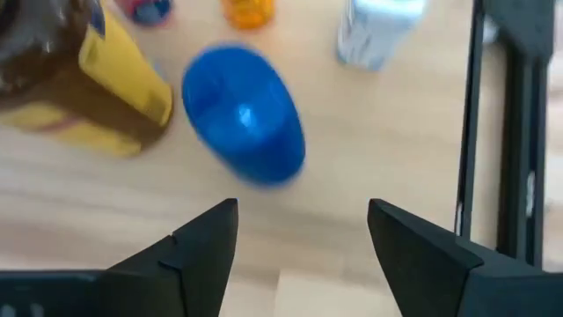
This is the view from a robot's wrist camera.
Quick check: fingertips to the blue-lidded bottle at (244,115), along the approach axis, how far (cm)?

1.0cm

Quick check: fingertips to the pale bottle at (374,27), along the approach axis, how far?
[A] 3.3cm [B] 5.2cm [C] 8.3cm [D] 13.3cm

C

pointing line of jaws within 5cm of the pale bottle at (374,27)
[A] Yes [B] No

B

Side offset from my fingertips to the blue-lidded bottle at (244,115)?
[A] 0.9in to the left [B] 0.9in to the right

A

